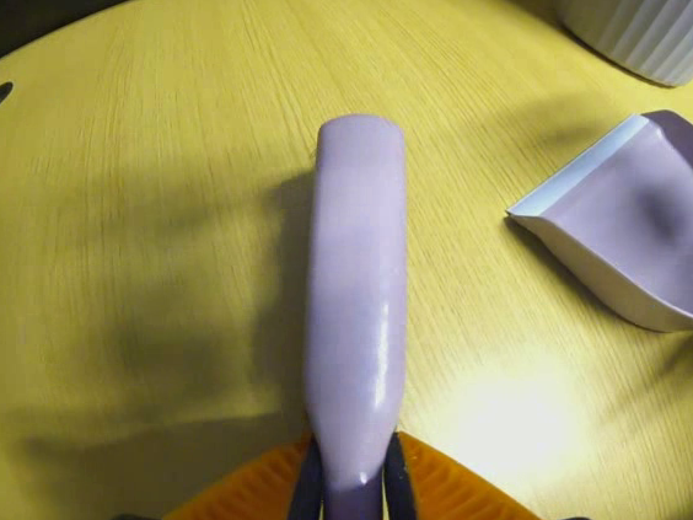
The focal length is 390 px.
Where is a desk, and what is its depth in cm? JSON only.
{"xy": [125, 220], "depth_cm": 20.5}
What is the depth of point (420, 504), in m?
0.09
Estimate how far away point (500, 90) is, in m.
0.27
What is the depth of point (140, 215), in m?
0.21
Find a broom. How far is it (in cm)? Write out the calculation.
Position in the image: (355, 279)
Edges: (306, 395), (402, 398)
Size in the image = sqrt((402 - 306)**2 + (398 - 395)**2) = 96 px
Physical size ~ 3.2 cm
Distance = focal length * physical size / size in the image = 390 * 3.2 / 96 = 13.0 cm
